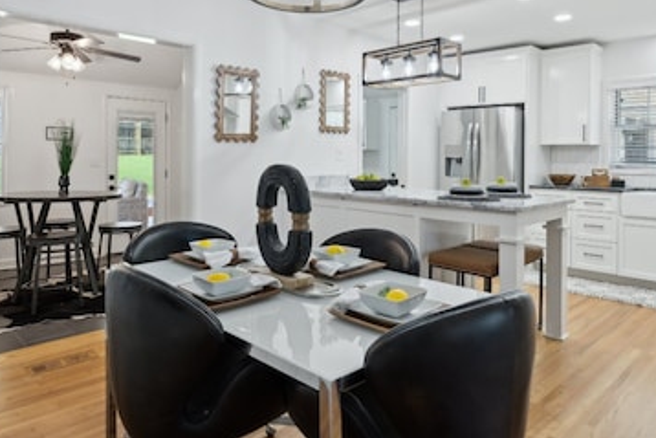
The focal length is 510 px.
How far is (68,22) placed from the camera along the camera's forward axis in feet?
9.70

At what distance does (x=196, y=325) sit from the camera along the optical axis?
138 cm

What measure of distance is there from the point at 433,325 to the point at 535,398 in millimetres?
1819

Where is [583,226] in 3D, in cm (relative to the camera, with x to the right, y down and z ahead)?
(244, 4, 492)

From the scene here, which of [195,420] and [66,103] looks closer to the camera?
[195,420]

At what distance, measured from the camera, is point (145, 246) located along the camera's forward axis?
7.79 ft

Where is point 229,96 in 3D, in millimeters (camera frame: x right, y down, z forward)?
(-765, -970, 3865)

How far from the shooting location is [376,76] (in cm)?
371

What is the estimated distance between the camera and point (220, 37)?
3775 millimetres

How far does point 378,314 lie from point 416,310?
5.2 inches

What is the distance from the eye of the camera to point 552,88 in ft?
17.5

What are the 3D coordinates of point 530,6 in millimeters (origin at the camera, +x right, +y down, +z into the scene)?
(1633, -1725, 3931)

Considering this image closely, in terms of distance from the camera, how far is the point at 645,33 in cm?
474

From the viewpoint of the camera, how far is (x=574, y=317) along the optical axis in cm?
387

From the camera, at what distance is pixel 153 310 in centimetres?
141

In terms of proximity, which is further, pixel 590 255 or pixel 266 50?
pixel 590 255

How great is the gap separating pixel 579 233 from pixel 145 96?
529cm

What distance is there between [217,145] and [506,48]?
3407 millimetres

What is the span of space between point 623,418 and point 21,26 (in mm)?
5225

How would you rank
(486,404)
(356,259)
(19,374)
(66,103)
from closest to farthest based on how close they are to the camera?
(486,404) → (356,259) → (19,374) → (66,103)

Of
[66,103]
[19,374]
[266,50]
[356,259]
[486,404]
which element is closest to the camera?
[486,404]

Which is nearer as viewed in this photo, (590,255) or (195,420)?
(195,420)

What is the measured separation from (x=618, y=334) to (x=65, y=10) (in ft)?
13.5
